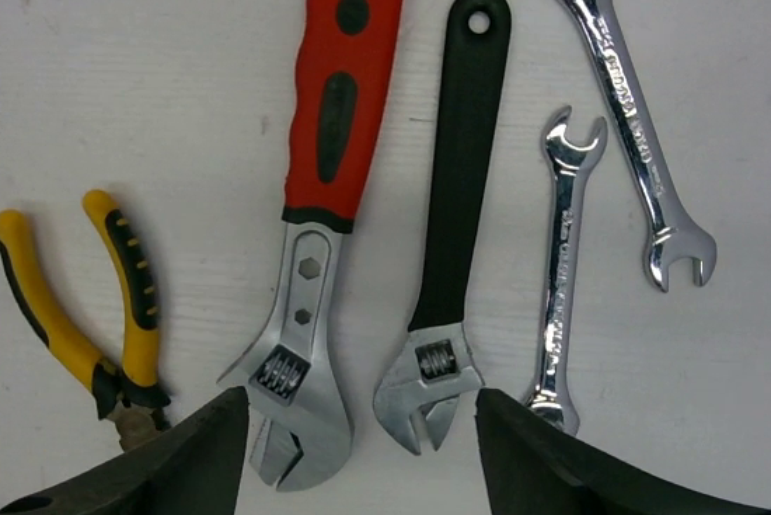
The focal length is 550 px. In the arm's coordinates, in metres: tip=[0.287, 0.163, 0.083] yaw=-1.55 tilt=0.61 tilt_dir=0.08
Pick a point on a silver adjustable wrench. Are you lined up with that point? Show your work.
Silver adjustable wrench: at (433, 369)
Spot straight below the gripper: (370, 321)
Gap right in the image ≈ 0.028 m
Gap up in the image ≈ -0.020 m
Image right, in the arm's axes = (cos(yaw), sin(yaw)) = (cos(-1.55), sin(-1.55)) = (0.021, -1.000)
Image up, in the arm's axes = (-sin(yaw), cos(yaw)) = (1.000, 0.021)
Move = gap right × image right + gap up × image up = 0.028 × (0.021, -1.000) + (-0.020) × (1.000, 0.021) = (-0.019, -0.028) m
Goal = tip + move = (0.287, 0.163) + (-0.019, -0.028) = (0.268, 0.135) m
Distance to move = √((-0.019)² + (-0.028)²) = 0.034 m
Lined up (within 0.02 m)? 0.034 ≥ 0.02, so no
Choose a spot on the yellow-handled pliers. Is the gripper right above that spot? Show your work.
Yellow-handled pliers: at (131, 399)
Spot straight below the gripper: (370, 321)
Gap right in the image ≈ -0.105 m
Gap up in the image ≈ -0.033 m
Image right, in the arm's axes = (cos(yaw), sin(yaw)) = (cos(-1.55), sin(-1.55)) = (0.021, -1.000)
Image up, in the arm's axes = (-sin(yaw), cos(yaw)) = (1.000, 0.021)
Move = gap right × image right + gap up × image up = -0.105 × (0.021, -1.000) + (-0.033) × (1.000, 0.021) = (-0.035, 0.104) m
Goal = tip + move = (0.287, 0.163) + (-0.035, 0.104) = (0.252, 0.267) m
Distance to move = √((-0.035)² + 0.104²) = 0.110 m
Lined up (within 0.02 m)? 0.110 ≥ 0.02, so no
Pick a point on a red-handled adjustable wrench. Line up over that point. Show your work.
Red-handled adjustable wrench: at (346, 55)
Spot straight below the gripper: (370, 321)
Gap right in the image ≈ -0.008 m
Gap up in the image ≈ 0.104 m
Image right, in the arm's axes = (cos(yaw), sin(yaw)) = (cos(-1.55), sin(-1.55)) = (0.021, -1.000)
Image up, in the arm's axes = (-sin(yaw), cos(yaw)) = (1.000, 0.021)
Move = gap right × image right + gap up × image up = -0.008 × (0.021, -1.000) + 0.104 × (1.000, 0.021) = (0.104, 0.010) m
Goal = tip + move = (0.287, 0.163) + (0.104, 0.010) = (0.391, 0.173) m
Distance to move = √(0.104² + 0.010²) = 0.104 m
Lined up before moving (within 0.02 m)? 0.104 ≥ 0.02, so no
